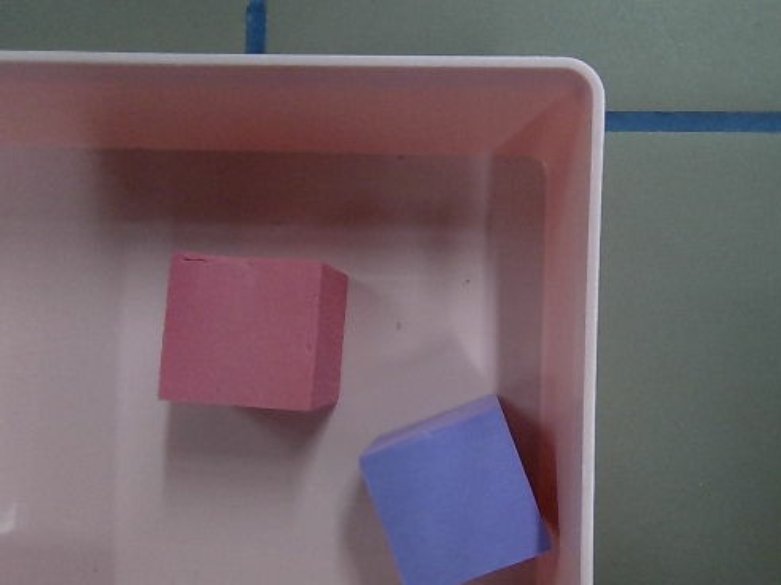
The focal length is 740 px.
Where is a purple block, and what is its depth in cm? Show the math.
Location: (446, 476)
Endpoints: (383, 524), (524, 471)
Size in pixels = sqrt((524 - 383)^2 + (524 - 471)^2) = 151 px
True size: about 6.1 cm
Depth = focal length * true size / size in pixels = 740 * 6.1 / 151 = 29.9 cm
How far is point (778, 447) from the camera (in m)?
0.352
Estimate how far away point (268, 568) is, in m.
0.354
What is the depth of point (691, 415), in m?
0.354
